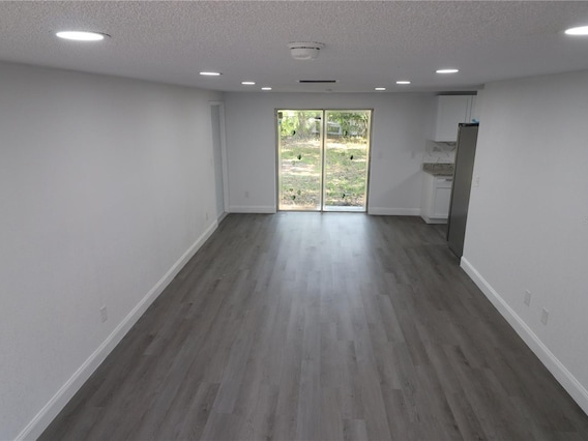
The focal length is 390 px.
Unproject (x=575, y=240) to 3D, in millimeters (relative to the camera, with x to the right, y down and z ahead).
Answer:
(2032, 146, 2831)

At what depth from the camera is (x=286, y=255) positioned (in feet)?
18.2

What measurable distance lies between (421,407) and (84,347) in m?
2.52

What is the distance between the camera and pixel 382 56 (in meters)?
1.89

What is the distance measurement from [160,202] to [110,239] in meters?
1.14

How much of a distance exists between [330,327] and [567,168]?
2.35 m

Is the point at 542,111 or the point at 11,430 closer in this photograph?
the point at 11,430

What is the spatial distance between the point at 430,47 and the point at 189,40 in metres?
0.96

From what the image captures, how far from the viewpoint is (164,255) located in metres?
4.46

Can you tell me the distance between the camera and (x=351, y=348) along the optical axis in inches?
134

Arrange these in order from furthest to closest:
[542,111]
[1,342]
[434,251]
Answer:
1. [434,251]
2. [542,111]
3. [1,342]

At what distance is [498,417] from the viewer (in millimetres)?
2627

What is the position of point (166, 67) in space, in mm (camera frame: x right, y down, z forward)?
(-789, -941, 2378)

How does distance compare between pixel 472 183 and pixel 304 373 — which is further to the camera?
pixel 472 183

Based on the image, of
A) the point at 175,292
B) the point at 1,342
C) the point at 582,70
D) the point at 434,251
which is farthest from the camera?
the point at 434,251

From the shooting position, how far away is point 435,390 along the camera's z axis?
288 centimetres

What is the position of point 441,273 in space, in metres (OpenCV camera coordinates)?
(1.88, 0.68, 4.97)

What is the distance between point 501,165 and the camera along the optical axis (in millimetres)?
4030

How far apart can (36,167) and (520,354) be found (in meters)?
3.91

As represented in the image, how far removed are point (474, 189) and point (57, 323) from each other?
450cm

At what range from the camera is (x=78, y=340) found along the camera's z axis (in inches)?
112

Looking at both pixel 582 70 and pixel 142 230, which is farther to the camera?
pixel 142 230

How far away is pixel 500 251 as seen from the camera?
4.04 metres
